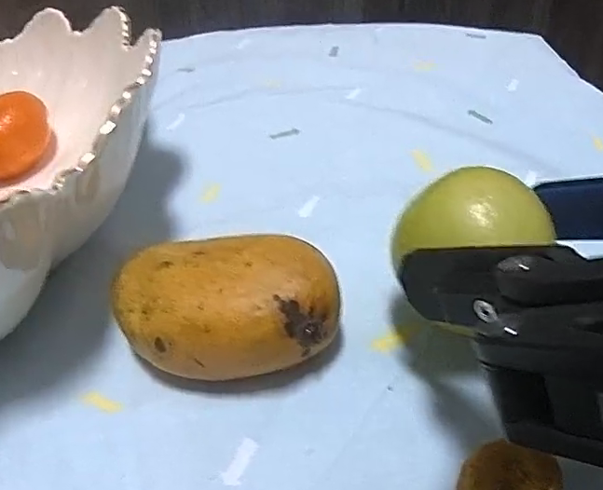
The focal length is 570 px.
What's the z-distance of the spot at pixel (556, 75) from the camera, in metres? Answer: 0.32
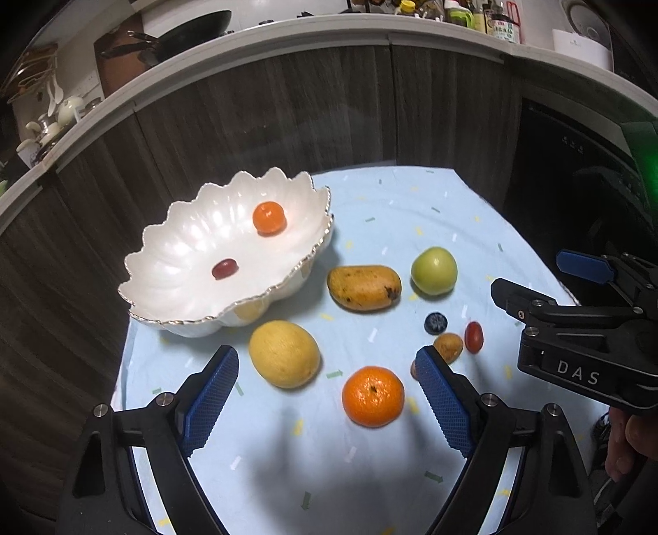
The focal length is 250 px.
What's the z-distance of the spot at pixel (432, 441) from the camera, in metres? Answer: 0.15
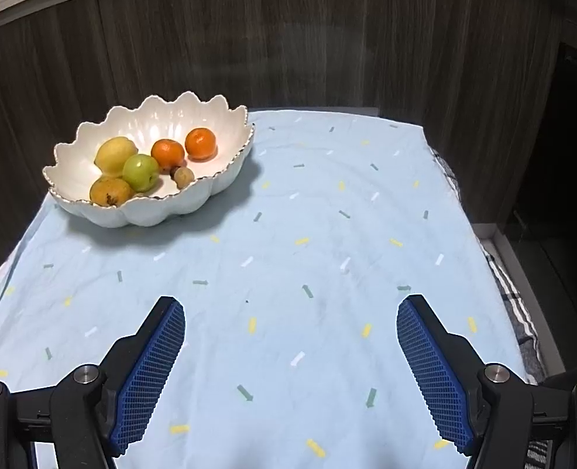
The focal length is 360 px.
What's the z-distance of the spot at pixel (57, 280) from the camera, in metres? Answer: 0.33
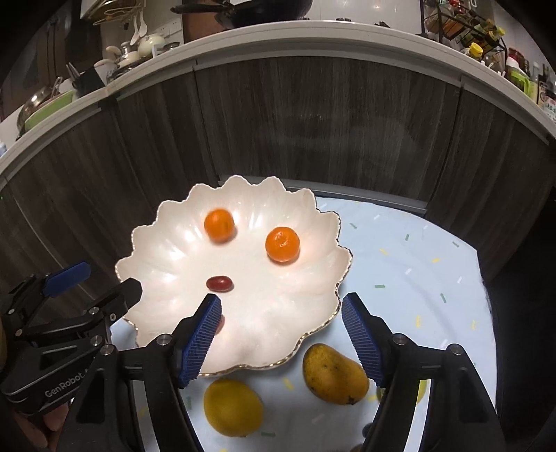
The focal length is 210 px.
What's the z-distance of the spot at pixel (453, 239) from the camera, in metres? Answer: 0.28
